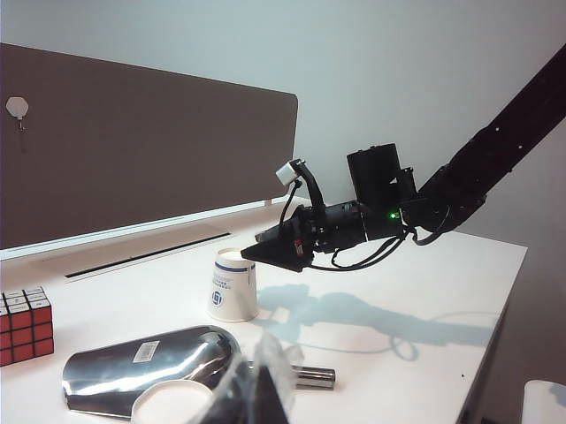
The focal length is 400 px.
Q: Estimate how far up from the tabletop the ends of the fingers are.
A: 220 millimeters
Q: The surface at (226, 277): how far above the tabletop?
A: 62 millimeters
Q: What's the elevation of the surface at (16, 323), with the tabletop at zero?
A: 47 millimeters
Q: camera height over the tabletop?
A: 281 millimeters
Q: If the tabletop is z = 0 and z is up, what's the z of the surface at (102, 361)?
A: 31 millimeters
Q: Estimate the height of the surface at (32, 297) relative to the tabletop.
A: 58 millimeters
